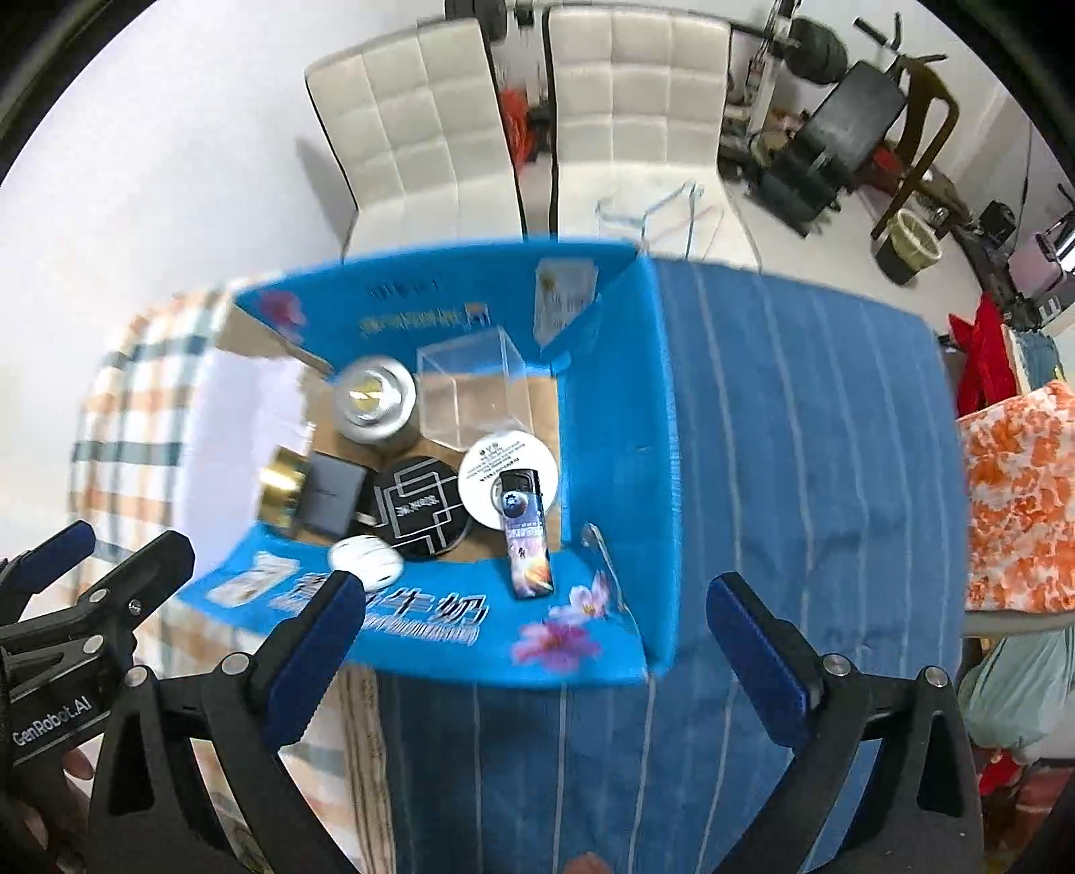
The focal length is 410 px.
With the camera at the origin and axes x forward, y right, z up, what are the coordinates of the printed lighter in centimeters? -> 25.2, -0.3, -5.0
